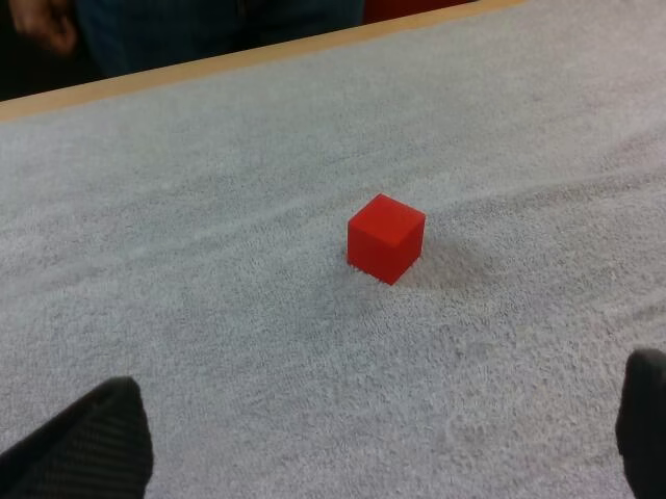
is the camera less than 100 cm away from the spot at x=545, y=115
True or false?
true
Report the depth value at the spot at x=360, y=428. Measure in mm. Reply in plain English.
The depth of the spot at x=360, y=428 is 350 mm.
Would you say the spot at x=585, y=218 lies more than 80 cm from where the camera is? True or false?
false
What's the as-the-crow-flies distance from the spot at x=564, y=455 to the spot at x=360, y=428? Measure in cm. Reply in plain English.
The spot at x=564, y=455 and the spot at x=360, y=428 sit about 10.8 cm from each other.
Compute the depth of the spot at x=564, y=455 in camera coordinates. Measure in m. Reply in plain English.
The estimated depth of the spot at x=564, y=455 from the camera is 0.337 m.
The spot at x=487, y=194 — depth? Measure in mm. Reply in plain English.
The spot at x=487, y=194 lies at roughly 496 mm from the camera.
